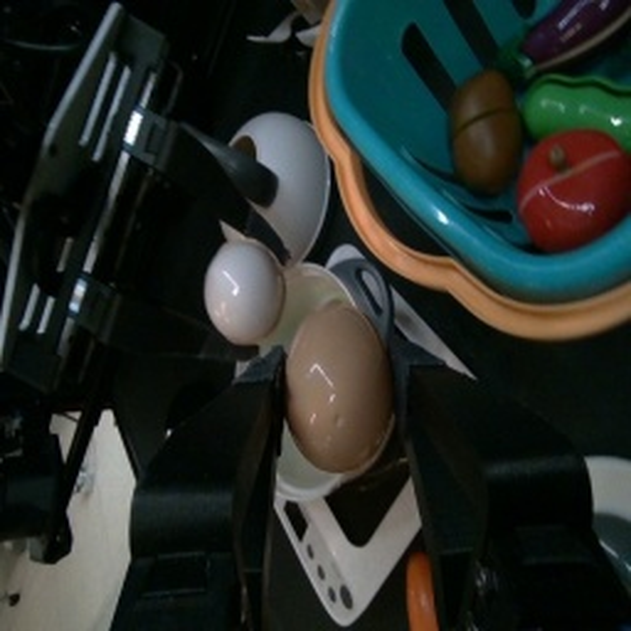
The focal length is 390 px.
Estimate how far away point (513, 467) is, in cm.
7.3
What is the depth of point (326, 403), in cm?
11.3
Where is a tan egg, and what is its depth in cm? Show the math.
Location: (338, 366)
Endpoints: (287, 388), (393, 388)
Size in pixels = 393 - 287 = 106 px
True size ~ 3.3 cm
Depth = focal length * true size / size in pixels = 390 * 3.3 / 106 = 12.1 cm
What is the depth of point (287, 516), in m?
0.321
